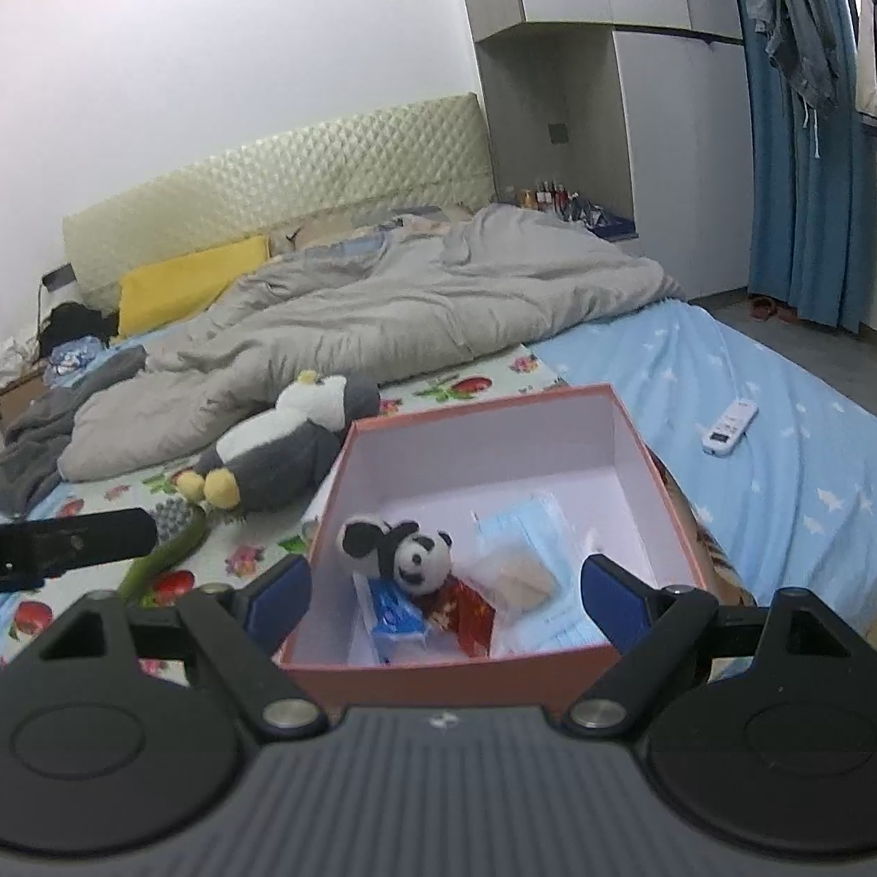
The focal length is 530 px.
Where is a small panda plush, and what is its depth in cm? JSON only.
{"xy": [396, 553], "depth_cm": 44.8}
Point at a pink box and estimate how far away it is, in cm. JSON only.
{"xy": [439, 467], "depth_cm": 63.5}
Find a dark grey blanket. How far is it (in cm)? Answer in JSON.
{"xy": [20, 476], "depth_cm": 84.7}
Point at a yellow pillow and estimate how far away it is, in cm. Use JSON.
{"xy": [157, 295], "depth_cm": 168.3}
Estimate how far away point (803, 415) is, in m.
0.629
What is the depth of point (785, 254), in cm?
197.2
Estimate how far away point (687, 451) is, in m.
0.623
